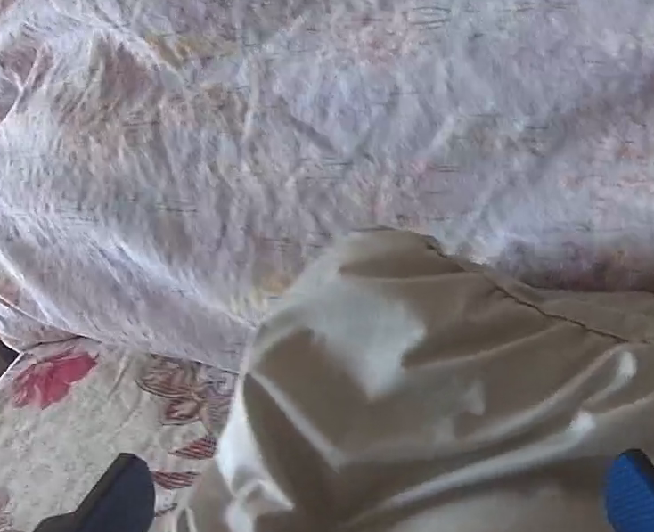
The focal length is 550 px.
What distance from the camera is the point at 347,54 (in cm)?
21.9

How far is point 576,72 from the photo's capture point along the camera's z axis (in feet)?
0.574

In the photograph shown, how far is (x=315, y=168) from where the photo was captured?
0.749 feet

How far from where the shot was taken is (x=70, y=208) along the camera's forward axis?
0.278 m

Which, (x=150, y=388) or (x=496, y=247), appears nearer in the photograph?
(x=496, y=247)

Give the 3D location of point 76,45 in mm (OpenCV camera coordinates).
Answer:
(-151, -132, 284)

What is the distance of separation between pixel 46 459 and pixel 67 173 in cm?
15.8

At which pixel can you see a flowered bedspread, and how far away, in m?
[28, 466], 0.260 m

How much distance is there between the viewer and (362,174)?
8.67 inches

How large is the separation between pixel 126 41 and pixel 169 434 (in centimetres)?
20.5

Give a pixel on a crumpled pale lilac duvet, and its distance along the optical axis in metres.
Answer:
(474,20), 0.191 metres

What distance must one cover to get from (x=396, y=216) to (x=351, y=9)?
0.092m

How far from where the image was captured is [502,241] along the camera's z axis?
194 mm

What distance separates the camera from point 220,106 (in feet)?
0.813

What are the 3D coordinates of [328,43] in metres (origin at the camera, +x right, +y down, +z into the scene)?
(-0.001, -0.096, 0.222)

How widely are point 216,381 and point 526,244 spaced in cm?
17.2

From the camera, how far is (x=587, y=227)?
17.8 centimetres

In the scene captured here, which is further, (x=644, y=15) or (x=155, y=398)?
(x=155, y=398)

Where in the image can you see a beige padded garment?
(474, 528)

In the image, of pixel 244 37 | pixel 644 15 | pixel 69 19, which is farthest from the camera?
pixel 69 19
